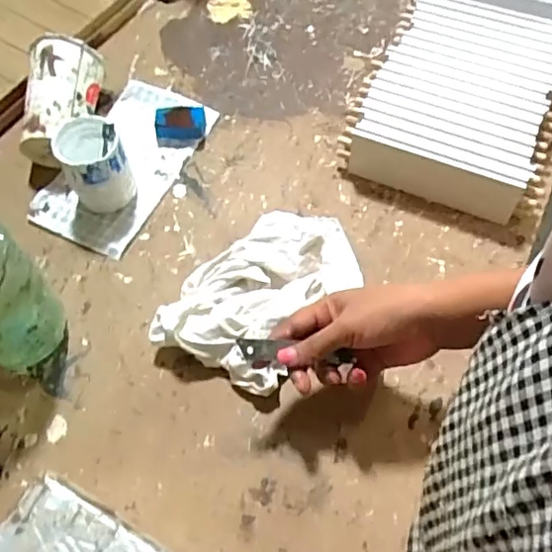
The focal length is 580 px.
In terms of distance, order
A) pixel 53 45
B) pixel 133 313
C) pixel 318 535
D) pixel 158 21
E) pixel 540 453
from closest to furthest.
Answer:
1. pixel 540 453
2. pixel 318 535
3. pixel 133 313
4. pixel 53 45
5. pixel 158 21

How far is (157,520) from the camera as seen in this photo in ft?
1.588

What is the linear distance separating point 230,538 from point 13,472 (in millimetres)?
201

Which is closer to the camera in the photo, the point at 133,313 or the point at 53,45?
the point at 133,313

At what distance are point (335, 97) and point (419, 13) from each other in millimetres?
138

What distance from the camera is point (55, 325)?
573mm

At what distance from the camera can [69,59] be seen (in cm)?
66.2

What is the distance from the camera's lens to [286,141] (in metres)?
0.687

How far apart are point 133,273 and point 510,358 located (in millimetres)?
411

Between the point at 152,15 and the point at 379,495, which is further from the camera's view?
the point at 152,15

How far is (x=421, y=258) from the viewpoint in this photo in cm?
59.6

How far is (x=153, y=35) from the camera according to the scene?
0.800 m

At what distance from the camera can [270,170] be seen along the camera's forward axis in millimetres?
664

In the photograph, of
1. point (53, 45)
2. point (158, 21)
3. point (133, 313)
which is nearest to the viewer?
point (133, 313)

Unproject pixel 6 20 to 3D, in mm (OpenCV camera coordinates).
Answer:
(-353, -335, 760)

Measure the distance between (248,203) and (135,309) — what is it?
0.553ft

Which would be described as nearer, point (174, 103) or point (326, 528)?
point (326, 528)

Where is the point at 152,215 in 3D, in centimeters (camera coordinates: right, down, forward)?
(-13.7, -6.8, 64.8)

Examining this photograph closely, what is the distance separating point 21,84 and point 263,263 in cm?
38.9

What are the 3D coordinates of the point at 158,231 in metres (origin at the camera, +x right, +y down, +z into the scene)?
(-0.127, -0.048, 0.629)

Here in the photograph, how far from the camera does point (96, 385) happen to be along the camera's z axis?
21.56 inches

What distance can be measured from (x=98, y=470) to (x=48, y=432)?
0.060 m

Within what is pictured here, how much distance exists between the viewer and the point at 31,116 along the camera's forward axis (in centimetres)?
63.4
